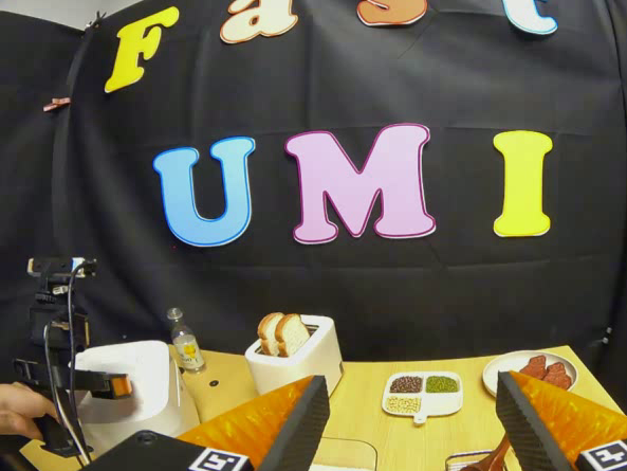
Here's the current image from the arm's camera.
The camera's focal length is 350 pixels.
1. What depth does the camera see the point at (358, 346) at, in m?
0.906 m
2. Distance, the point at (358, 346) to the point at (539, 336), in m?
0.530 m
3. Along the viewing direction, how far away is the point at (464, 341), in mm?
831 mm
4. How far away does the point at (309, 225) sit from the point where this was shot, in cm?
88.2 cm
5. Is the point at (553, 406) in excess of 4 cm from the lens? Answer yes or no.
yes
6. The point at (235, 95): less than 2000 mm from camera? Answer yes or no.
yes
